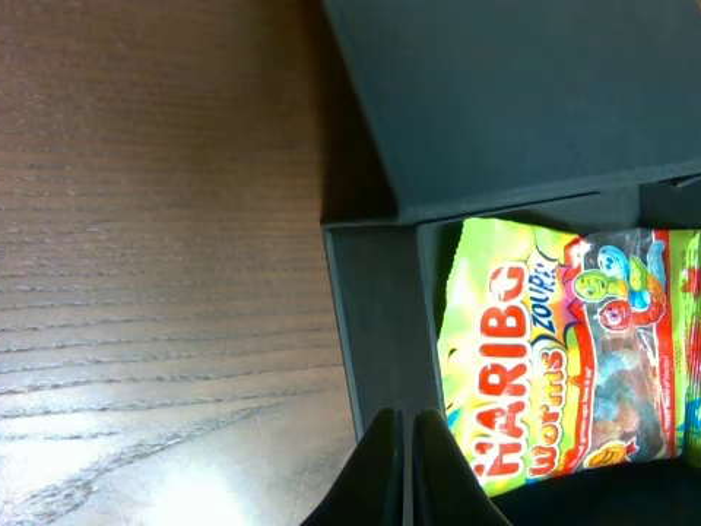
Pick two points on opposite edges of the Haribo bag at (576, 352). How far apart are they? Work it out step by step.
Physical span ≈ 12.4 cm
Edge pixels: (570, 472), (583, 237)
Span in the image = √((583 - 570)² + (472 - 237)²) = 235 px
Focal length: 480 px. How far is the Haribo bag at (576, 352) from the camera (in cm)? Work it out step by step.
Distance = focal length · physical span / span in the image = 480 · 12.4 / 235 = 25.3 cm
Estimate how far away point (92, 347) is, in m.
0.169
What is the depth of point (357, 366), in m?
0.209
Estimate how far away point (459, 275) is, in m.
0.218
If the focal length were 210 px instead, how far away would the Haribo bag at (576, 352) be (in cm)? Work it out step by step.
Distance = focal length · physical span / span in the image = 210 · 12.4 / 235 = 11.1 cm
